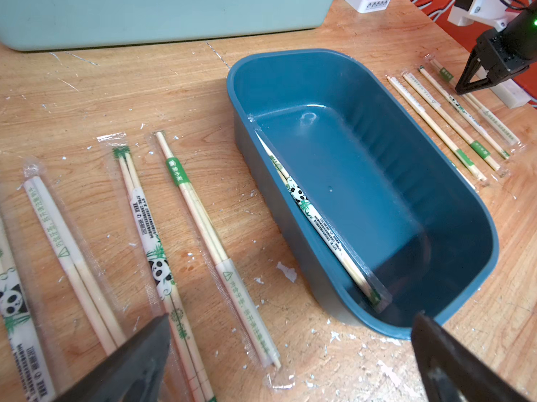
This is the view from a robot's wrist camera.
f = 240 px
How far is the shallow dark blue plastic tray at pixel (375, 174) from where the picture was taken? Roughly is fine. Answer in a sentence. It's roughly 274 millimetres from the lens.
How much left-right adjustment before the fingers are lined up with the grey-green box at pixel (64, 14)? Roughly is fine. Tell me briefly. Just about 205 millimetres left.
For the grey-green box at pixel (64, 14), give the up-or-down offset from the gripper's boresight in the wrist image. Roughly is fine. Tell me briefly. Roughly 123 millimetres up.
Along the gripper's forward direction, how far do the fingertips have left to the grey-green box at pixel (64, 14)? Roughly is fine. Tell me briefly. Estimated 203 millimetres.
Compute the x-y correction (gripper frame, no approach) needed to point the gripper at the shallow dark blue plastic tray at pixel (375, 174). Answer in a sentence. The sideways and vertical offset from the gripper's axis to the shallow dark blue plastic tray at pixel (375, 174) is 98 millimetres right and 21 millimetres down.
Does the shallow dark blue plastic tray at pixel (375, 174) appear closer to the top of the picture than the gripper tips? Yes.
